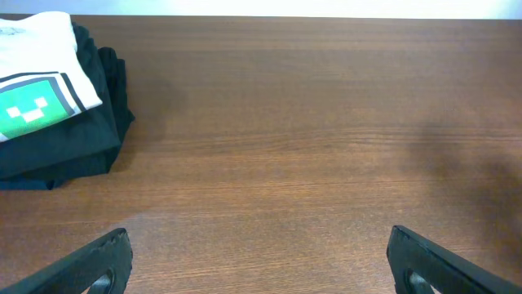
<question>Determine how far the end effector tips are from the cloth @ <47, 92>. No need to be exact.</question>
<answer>31 cm, roughly.</answer>
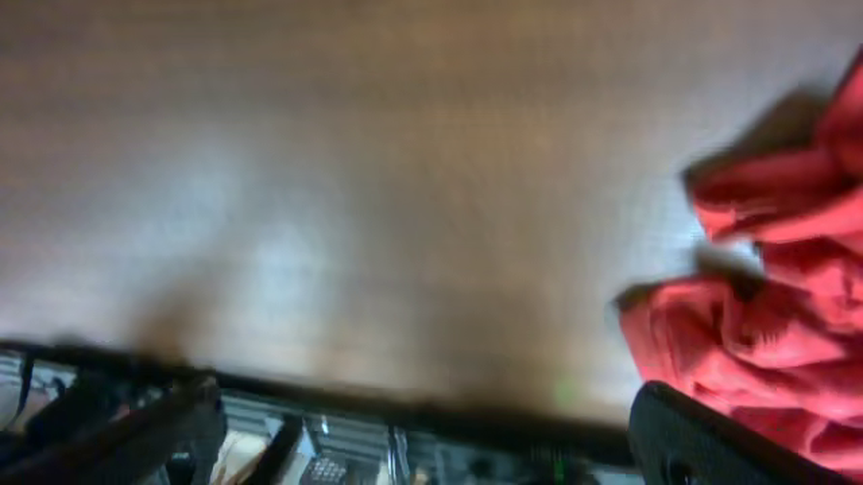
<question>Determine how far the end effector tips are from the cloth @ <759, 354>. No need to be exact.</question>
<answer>21 cm, roughly.</answer>
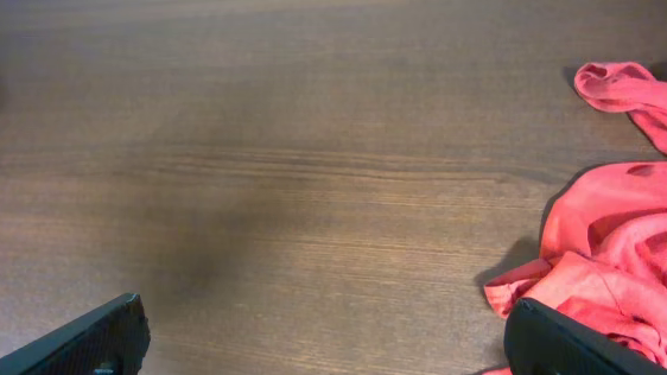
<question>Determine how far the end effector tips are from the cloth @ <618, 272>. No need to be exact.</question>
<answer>28 cm, roughly.</answer>
